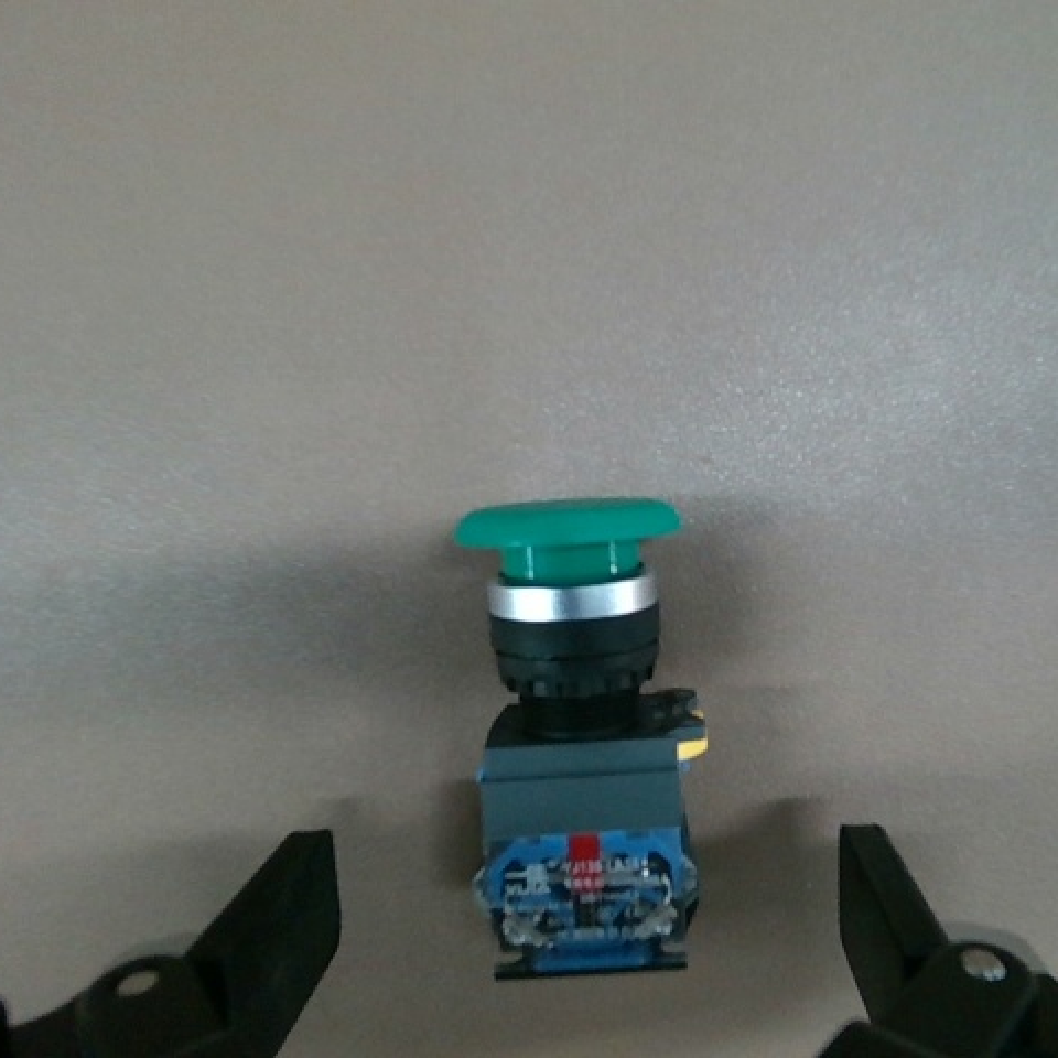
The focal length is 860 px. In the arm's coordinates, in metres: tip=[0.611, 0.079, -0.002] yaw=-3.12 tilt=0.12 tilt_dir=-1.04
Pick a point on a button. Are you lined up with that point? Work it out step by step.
Button: pixel (571, 728)
Where the gripper would land: (588, 843)
Error right in the image ~ 0.000 m
Error up in the image ~ 0.028 m
Image right, in the arm's axes = (cos(yaw), sin(yaw)) = (cos(-3.12), sin(-3.12)) = (-1.000, -0.022)
Image up, in the arm's axes = (-sin(yaw), cos(yaw)) = (0.022, -1.000)
Move = error right * image right + error up * image up = 0.000 * (-1.000, -0.022) + 0.028 * (0.022, -1.000) = (0.001, -0.028) m
Goal = tip + move = (0.611, 0.079) + (0.001, -0.028) = (0.612, 0.051) m
Distance to move = sqrt(0.001**2 + (-0.028)**2) = 0.028 m
Lined up (within 0.02 m)? 0.028 >= 0.02, so no
